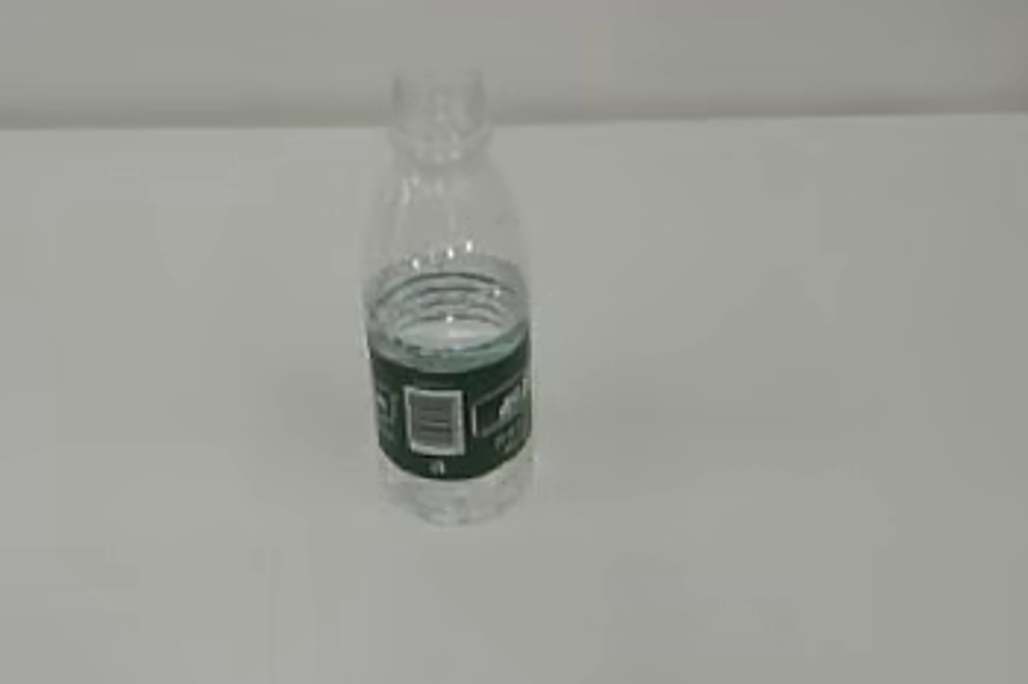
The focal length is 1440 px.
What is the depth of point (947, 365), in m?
0.610
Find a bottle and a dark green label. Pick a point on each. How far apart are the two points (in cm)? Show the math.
Bottle: pixel (442, 280), depth ≈ 48.3 cm
Dark green label: pixel (450, 424), depth ≈ 51.8 cm
Gap in the image plane ≈ 4.8 cm
Depth gap = 51.8 - 48.3 = 3.5 cm
Distance = √(gap in the image plane² + depth gap²) = √(4.8² + 3.5²) = 5.9 cm
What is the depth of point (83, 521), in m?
0.556
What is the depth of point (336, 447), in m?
0.584
